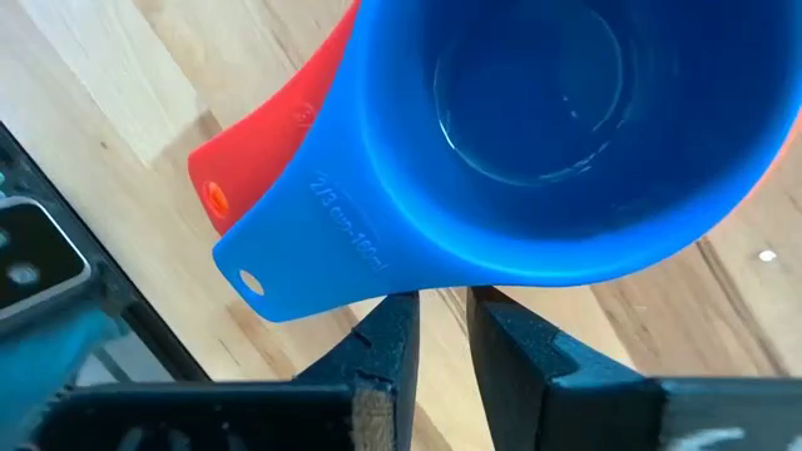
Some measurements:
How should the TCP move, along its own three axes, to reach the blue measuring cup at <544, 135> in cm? 3.0 right / 3.8 up / 2.8 forward
